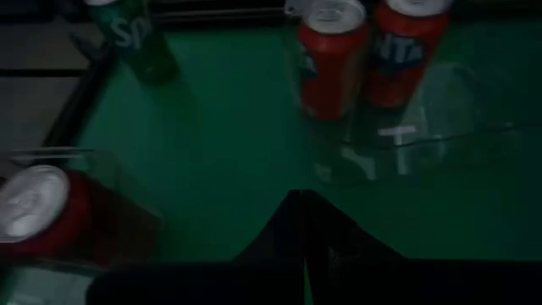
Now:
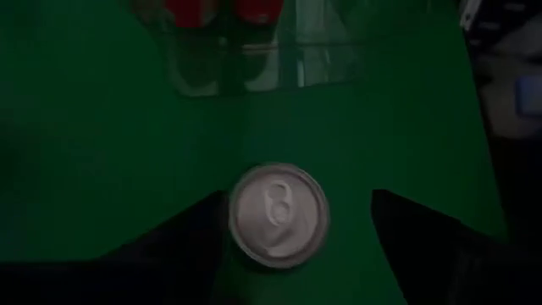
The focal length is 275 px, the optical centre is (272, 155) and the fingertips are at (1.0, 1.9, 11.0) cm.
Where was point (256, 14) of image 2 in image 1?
[388, 101]
